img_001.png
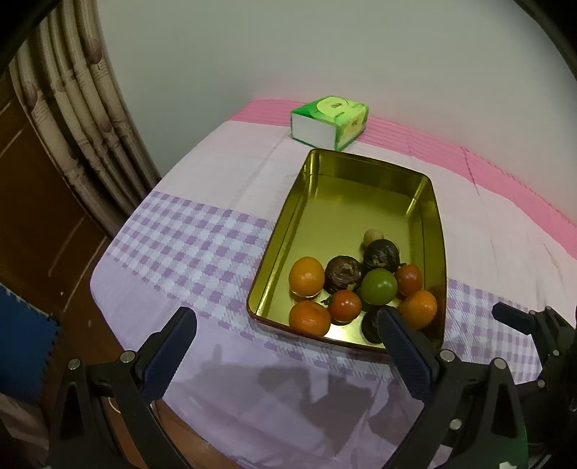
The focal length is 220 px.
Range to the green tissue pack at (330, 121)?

31.2 cm.

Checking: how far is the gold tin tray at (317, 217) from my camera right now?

28.0 cm.

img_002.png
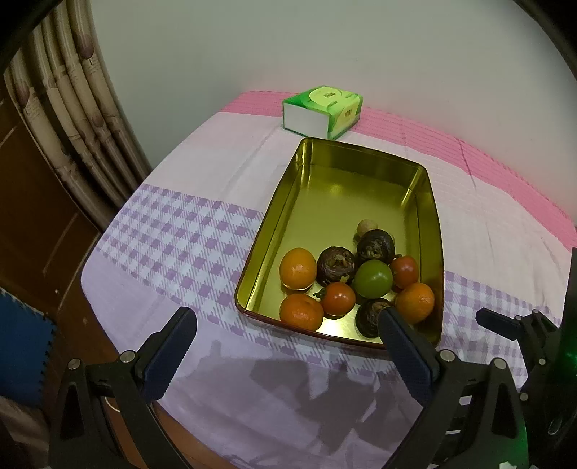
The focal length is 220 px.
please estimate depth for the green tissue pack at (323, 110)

29.9 cm.

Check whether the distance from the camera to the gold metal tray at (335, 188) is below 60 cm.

Yep.

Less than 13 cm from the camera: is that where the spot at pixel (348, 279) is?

Nope.

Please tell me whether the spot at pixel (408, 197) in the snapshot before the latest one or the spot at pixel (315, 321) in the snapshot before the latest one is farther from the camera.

The spot at pixel (408, 197) in the snapshot before the latest one.

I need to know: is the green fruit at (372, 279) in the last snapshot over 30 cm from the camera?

Nope.

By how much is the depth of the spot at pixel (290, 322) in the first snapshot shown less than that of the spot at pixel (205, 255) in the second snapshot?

5.6 cm.

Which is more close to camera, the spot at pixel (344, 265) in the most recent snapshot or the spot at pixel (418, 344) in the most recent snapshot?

The spot at pixel (418, 344) in the most recent snapshot.

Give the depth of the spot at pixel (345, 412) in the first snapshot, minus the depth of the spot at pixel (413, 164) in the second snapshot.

-9.2 cm.

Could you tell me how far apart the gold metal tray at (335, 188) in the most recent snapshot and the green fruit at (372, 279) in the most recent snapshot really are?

14.7 cm.

